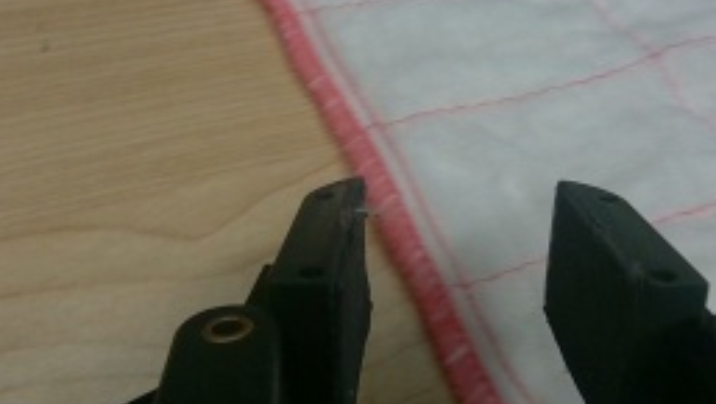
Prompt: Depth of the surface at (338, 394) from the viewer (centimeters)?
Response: The surface at (338, 394) sits about 7.5 cm away.

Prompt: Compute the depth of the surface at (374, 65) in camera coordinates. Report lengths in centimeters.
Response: The camera is 16.5 cm from the surface at (374, 65).

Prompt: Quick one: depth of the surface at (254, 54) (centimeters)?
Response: About 16.5 cm from the camera.

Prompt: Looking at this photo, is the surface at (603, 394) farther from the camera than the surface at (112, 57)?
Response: no

